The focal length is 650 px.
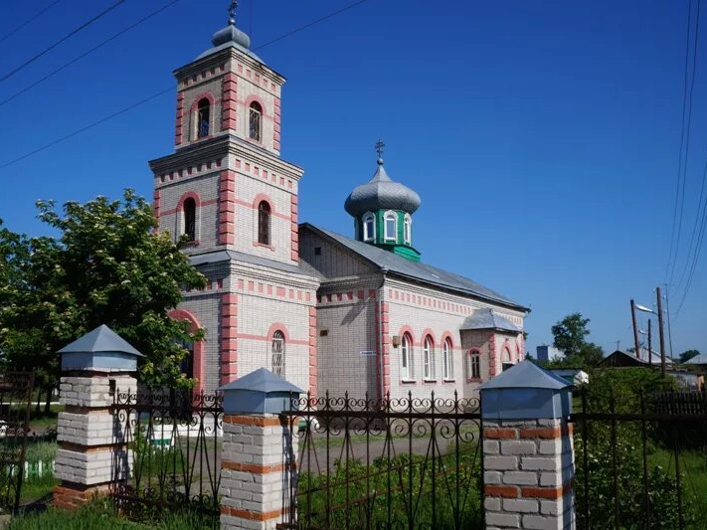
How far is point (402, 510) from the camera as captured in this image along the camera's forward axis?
7443mm

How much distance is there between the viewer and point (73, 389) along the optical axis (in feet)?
24.1

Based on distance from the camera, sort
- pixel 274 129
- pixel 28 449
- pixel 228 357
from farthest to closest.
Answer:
pixel 274 129 > pixel 228 357 > pixel 28 449

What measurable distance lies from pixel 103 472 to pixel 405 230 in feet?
71.9

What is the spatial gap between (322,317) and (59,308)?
9.69 meters

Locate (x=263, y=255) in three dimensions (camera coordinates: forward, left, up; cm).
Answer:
(1838, 257, 28)

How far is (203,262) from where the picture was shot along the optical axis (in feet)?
54.5

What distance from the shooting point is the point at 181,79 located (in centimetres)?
1898

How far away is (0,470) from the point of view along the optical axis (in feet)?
27.3

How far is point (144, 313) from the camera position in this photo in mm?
13086

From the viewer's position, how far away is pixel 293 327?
60.7ft

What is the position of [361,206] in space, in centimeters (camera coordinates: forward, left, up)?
(2819, -34, 254)

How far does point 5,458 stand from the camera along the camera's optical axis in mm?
7949

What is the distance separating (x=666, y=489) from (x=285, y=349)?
1281cm

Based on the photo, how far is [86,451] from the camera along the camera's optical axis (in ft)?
23.3

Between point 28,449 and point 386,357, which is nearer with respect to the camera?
point 28,449

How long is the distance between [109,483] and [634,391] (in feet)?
33.9

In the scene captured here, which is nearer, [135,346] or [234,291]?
[135,346]

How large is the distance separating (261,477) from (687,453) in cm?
891

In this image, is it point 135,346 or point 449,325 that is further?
point 449,325

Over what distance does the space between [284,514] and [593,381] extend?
892cm

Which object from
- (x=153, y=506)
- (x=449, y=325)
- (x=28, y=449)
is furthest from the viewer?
(x=449, y=325)

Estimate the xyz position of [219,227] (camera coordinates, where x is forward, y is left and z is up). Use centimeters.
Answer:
(1738, 361, 102)
